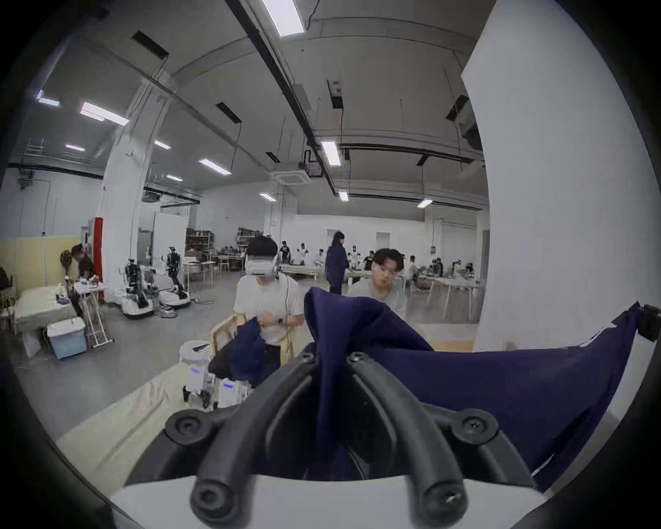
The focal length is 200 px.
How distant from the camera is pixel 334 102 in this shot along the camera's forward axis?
162.64 inches

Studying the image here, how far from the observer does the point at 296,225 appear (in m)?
8.76

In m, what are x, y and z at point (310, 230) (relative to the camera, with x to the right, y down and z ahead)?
(-0.883, -1.513, 8.698)

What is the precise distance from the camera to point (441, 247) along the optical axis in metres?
8.04

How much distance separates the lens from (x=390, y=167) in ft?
25.72

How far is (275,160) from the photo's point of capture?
7858 mm

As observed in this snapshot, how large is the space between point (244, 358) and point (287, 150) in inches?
315.14

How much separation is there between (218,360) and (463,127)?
4.32m

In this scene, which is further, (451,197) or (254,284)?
(451,197)

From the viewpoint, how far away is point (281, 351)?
1.08 m

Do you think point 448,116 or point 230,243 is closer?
point 448,116

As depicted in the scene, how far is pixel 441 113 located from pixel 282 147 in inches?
225.39

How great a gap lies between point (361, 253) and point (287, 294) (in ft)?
24.43

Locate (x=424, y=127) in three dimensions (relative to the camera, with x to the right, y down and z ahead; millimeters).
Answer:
(2876, -4202, 4594)

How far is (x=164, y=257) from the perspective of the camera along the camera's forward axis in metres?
2.87

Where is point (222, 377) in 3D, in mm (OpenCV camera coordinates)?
(-656, 690, 950)

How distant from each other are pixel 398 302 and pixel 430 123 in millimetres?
5939

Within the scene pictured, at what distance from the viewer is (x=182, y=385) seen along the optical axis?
0.76m

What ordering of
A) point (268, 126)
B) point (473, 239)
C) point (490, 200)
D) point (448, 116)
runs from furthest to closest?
point (473, 239)
point (268, 126)
point (448, 116)
point (490, 200)

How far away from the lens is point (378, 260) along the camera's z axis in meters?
1.25

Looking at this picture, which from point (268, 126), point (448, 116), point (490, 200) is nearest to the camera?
point (490, 200)

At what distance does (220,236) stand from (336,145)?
7997 mm

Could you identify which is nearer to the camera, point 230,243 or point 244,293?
point 244,293
